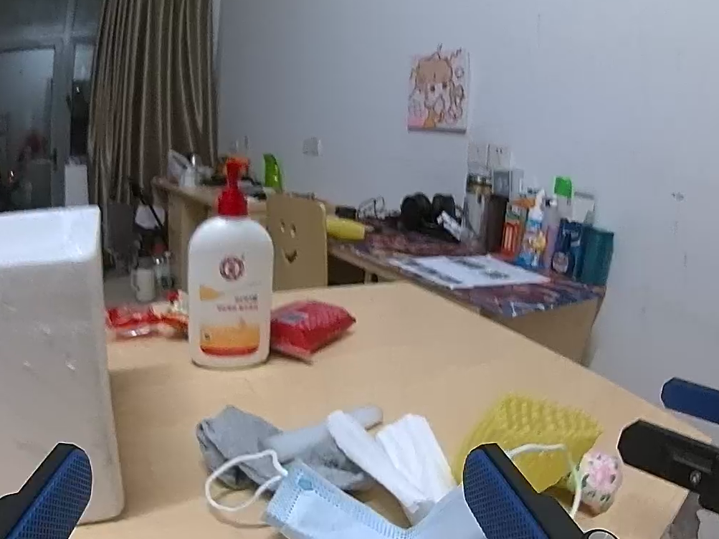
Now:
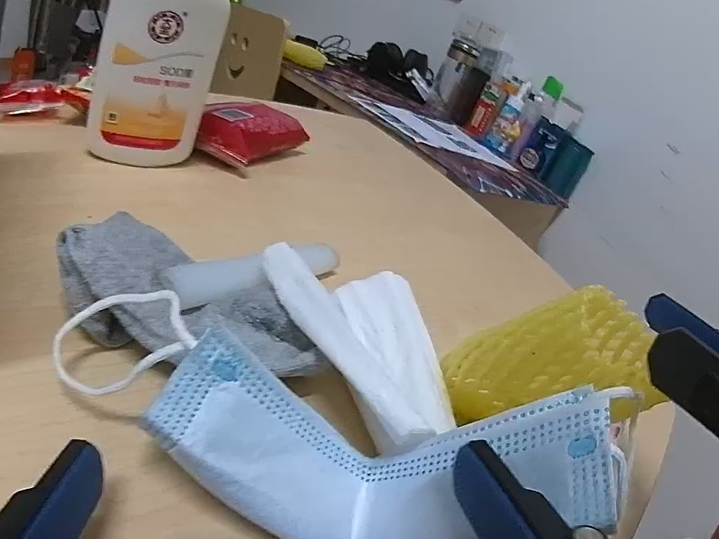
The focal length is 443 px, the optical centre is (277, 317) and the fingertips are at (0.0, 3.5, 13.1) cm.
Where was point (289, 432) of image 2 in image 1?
[348, 516]
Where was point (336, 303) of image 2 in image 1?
[378, 442]
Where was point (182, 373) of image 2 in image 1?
[282, 488]
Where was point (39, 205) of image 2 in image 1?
[168, 404]
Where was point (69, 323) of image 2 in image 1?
[212, 476]
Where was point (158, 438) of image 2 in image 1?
[273, 526]
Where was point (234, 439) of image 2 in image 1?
[315, 520]
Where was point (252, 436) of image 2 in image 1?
[326, 518]
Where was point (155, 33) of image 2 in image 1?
[225, 274]
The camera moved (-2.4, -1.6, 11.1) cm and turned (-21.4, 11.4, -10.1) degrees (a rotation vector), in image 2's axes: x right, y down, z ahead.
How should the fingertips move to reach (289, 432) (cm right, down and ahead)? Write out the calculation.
Match in image 1: (348, 516)
Lens distortion: too large to triangulate
Estimated depth: about 13.4 cm
Right of the camera = (x - centre x) * depth / focal length = (289 - 277) * 13.4 / 443 = 0.4 cm
Down from the camera = (y - centre y) * depth / focal length = (432 - 317) * 13.4 / 443 = 3.5 cm
From the fingertips = (right, down, depth) - fingertips = (0.4, 3.5, 13.4) - (0.0, 3.5, 13.1) = (0.4, 0.0, 0.3) cm
Between the fingers? yes
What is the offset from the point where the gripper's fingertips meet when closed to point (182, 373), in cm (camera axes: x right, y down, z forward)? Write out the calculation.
Match in image 1: (282, 488)
Lens distortion: too large to triangulate
Estimated depth: about 11.7 cm
Right of the camera = (x - centre x) * depth / focal length = (182 - 277) * 11.7 / 443 = -2.5 cm
Down from the camera = (y - centre y) * depth / focal length = (373 - 317) * 11.7 / 443 = 1.5 cm
From the fingertips = (right, down, depth) - fingertips = (-2.5, 1.5, 11.7) - (0.0, 3.5, 13.1) = (-2.5, -2.0, -1.4) cm
Between the fingers? no
